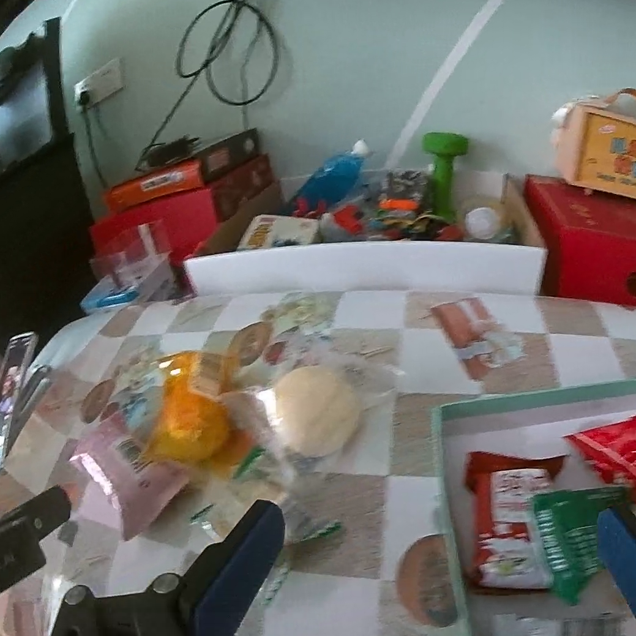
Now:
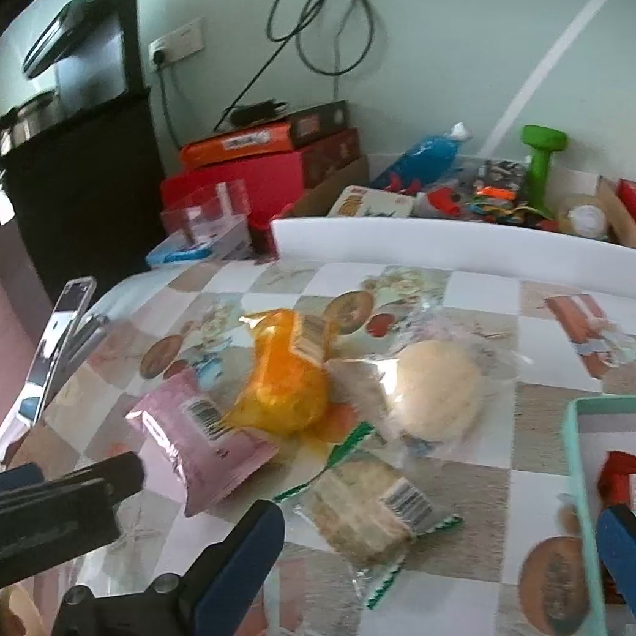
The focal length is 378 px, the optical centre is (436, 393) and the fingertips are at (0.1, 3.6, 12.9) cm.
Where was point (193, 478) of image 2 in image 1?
[125, 507]
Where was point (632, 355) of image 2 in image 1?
[516, 353]
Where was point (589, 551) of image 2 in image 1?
[451, 547]
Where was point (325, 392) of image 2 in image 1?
[222, 423]
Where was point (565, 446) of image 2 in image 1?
[433, 451]
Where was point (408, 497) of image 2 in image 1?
[289, 510]
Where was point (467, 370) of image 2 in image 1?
[335, 390]
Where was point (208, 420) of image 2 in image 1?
[132, 457]
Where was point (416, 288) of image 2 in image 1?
[310, 313]
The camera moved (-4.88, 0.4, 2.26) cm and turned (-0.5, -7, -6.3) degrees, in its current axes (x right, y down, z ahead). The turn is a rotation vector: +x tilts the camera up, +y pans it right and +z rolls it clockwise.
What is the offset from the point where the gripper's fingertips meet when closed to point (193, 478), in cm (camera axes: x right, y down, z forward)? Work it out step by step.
Match in image 1: (125, 507)
Lens distortion: too large to triangulate
Depth ≈ 16.3 cm
Right of the camera ≈ -12.6 cm
Down from the camera ≈ 4.4 cm
Offset = (right, down, depth) − fingertips = (-12.6, 4.4, 16.3) − (0.1, 3.6, 12.9) = (-12.7, 0.8, 3.4) cm
Between the fingers? no
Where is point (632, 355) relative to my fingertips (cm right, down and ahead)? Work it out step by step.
Match in image 1: (516, 353)
Lens distortion: too large to triangulate
Depth ≈ 26.2 cm
Right of the camera ≈ 15.0 cm
Down from the camera ≈ -2.9 cm
Offset = (right, down, depth) − fingertips = (15.0, -2.9, 26.2) − (0.1, 3.6, 12.9) = (14.9, -6.5, 13.3) cm
Between the fingers? no
